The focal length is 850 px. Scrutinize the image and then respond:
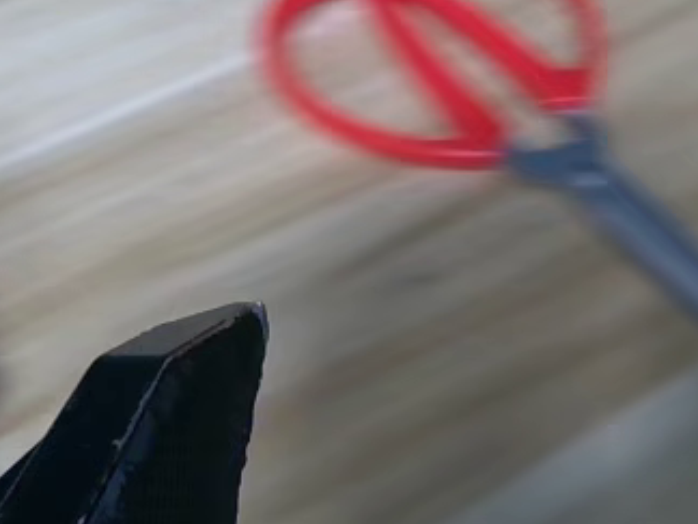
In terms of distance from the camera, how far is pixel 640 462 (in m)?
0.161

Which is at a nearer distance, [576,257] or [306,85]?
[576,257]

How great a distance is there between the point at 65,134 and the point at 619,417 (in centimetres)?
15.3

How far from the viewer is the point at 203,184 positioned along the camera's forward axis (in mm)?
214

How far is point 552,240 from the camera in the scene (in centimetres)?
19.3

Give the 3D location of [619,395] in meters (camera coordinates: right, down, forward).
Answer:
(0.055, 0.027, 0.169)

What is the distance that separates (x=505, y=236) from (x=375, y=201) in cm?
3.2

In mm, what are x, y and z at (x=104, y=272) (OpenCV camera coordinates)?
(-54, 2, 201)

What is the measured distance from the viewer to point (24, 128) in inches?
9.06

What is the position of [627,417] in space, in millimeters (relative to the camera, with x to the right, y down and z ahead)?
(56, 31, 166)

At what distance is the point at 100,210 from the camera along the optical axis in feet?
0.695

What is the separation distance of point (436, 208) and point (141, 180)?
0.238 ft

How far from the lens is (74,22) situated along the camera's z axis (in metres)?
0.252

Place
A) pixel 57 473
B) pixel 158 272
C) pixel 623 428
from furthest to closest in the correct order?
pixel 158 272, pixel 623 428, pixel 57 473

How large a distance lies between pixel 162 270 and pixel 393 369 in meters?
0.059

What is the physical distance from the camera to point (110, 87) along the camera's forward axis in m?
0.235

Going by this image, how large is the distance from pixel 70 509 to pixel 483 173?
0.157 m

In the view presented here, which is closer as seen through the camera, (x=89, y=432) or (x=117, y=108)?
(x=89, y=432)

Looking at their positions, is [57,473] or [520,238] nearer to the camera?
[57,473]

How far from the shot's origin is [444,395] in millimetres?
174

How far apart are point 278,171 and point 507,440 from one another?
8.9 centimetres

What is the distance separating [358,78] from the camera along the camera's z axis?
0.755 feet

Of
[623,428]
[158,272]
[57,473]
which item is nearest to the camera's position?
[57,473]
